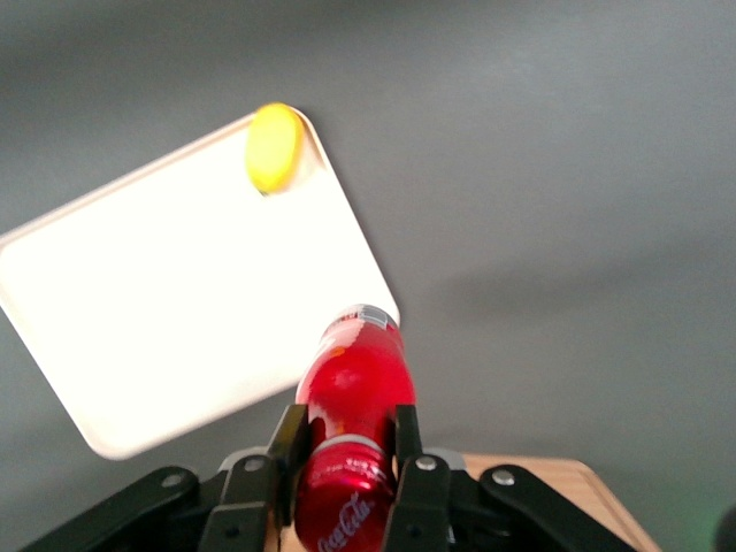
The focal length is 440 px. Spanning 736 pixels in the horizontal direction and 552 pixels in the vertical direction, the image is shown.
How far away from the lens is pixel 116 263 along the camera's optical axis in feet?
1.519

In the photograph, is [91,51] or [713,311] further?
[713,311]

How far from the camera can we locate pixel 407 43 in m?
0.430

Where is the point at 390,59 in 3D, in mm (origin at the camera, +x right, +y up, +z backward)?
(17, 213, -432)

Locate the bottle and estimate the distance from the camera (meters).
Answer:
[354, 403], 0.152 meters

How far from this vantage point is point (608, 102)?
439 mm

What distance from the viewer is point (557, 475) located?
47.2 cm

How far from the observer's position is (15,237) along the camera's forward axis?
1.500ft

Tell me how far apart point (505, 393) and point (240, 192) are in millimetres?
356

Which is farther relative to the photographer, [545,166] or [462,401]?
[462,401]

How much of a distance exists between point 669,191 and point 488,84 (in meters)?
0.219

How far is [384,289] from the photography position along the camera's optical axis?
1.535 feet

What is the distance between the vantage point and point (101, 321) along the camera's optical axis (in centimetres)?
47.2

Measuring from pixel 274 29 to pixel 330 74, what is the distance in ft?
0.224

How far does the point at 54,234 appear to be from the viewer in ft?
1.501

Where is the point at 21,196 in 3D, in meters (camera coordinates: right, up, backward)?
(-0.362, 0.083, -0.452)

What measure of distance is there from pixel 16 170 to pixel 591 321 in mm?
620

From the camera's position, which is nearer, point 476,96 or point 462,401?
point 476,96
